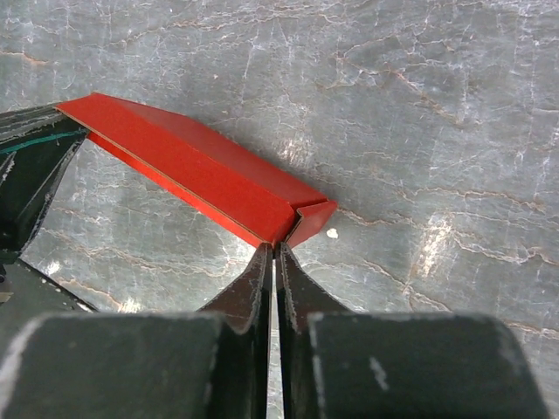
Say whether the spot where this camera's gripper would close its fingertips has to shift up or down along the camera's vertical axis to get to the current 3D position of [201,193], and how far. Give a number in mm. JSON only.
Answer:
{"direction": "up", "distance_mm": 26}

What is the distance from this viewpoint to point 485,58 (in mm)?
184

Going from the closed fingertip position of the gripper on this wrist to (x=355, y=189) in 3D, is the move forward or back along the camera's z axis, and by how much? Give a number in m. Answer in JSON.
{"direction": "forward", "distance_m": 0.064}

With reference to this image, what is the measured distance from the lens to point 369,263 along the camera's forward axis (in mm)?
214

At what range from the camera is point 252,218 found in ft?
0.479

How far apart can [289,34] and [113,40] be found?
0.484ft

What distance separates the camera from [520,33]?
0.178 m

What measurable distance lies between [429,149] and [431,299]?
0.293 ft

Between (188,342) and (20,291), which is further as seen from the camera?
(20,291)

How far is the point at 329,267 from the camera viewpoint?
0.732ft

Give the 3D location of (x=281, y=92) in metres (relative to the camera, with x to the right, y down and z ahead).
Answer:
(0.002, -0.077, 0.225)

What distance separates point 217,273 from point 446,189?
0.163 metres

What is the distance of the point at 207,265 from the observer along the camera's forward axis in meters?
0.254

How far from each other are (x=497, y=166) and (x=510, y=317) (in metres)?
0.085

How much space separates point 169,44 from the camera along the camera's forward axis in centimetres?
25.0

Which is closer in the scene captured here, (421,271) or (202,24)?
(421,271)

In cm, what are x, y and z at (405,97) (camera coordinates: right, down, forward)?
(7.5, -6.6, 19.9)

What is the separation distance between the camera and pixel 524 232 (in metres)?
0.185

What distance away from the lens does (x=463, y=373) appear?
0.031 meters

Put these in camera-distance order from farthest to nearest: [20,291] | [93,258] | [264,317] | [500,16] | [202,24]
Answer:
1. [20,291]
2. [93,258]
3. [202,24]
4. [500,16]
5. [264,317]

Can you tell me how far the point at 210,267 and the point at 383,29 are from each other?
19.4 cm

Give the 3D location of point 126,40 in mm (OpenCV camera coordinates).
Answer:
(-118, -132, 263)

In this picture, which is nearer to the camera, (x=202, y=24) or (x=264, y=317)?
(x=264, y=317)

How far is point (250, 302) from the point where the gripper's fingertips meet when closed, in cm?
6.5

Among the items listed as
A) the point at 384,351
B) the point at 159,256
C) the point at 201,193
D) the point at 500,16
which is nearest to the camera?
the point at 384,351

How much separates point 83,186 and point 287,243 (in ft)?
0.737

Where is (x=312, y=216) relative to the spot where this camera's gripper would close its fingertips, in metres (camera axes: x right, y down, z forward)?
(0.018, -0.015, 0.012)
